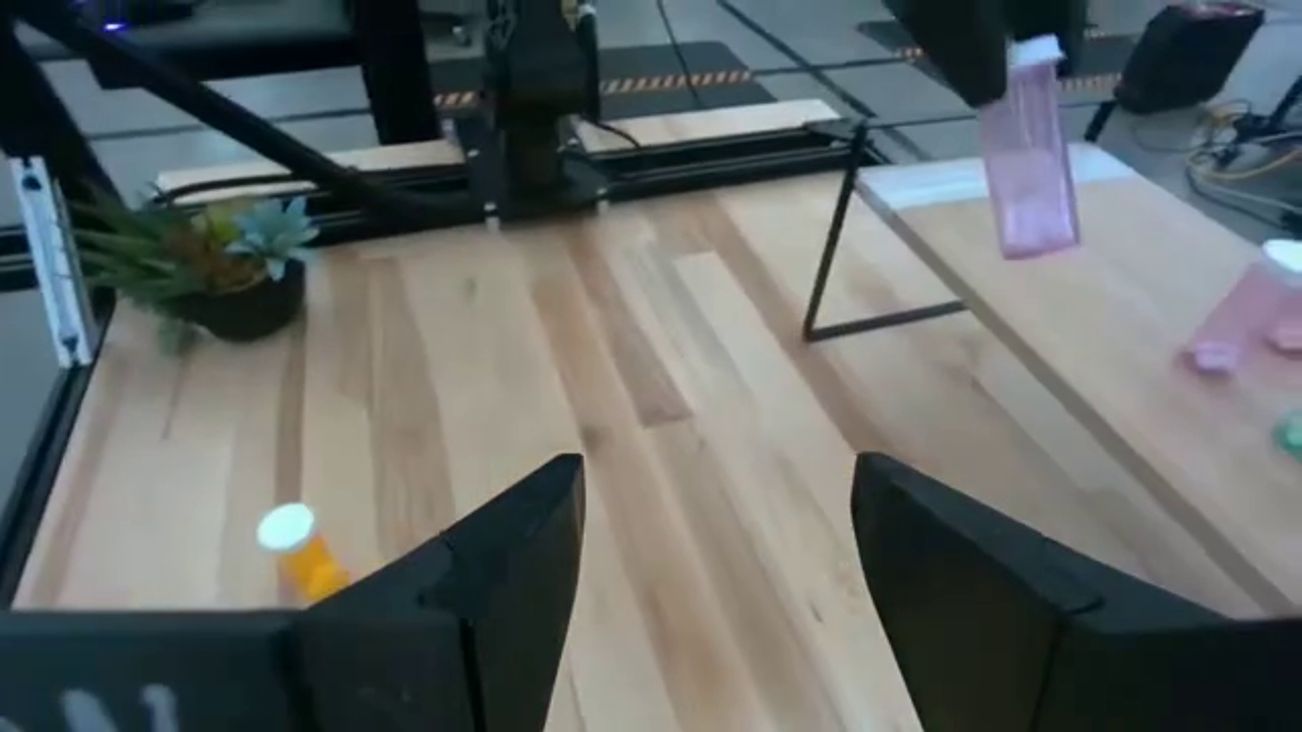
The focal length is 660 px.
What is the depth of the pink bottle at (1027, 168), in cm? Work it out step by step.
Physical span ≈ 6.4 cm
Endpoints: (1015, 42), (1036, 255)
Span in the image = √((1036 − 1015)² + (255 − 42)²) = 214 px
Depth = focal length × physical span / span in the image = 660 × 6.4 / 214 = 19.7 cm
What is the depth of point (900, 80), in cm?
303.6
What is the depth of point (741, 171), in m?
0.702
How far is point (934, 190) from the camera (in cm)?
41.9
